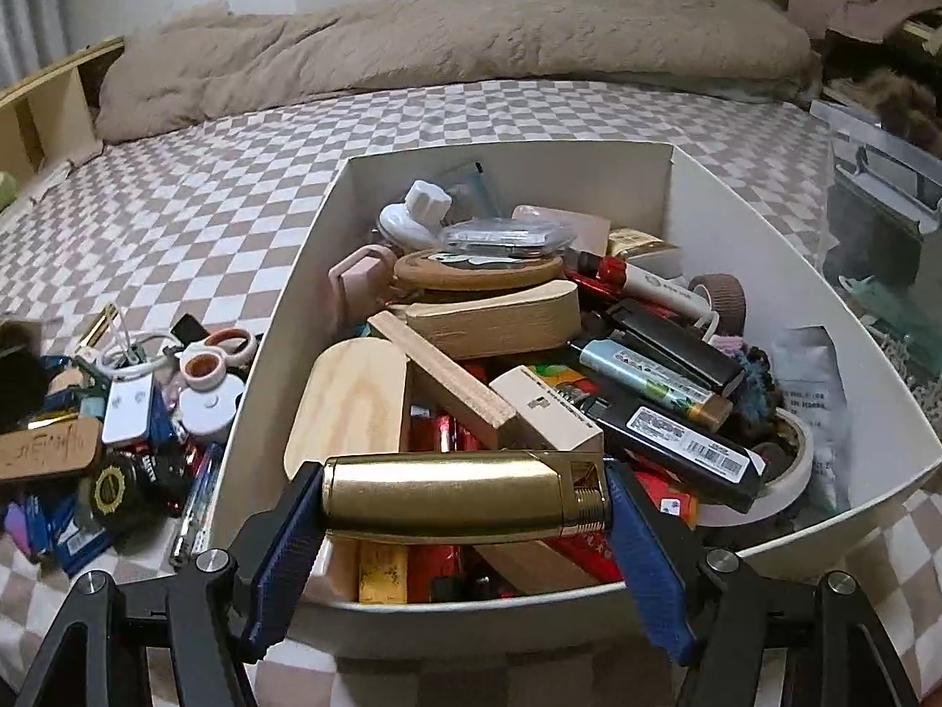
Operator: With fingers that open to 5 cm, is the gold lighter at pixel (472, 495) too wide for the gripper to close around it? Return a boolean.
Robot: false
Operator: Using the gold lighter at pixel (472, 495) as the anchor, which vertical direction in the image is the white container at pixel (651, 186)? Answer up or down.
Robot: up
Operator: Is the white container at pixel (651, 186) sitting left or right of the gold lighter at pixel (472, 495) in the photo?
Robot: right
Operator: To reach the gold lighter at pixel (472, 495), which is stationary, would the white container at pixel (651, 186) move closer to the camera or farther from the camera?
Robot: closer
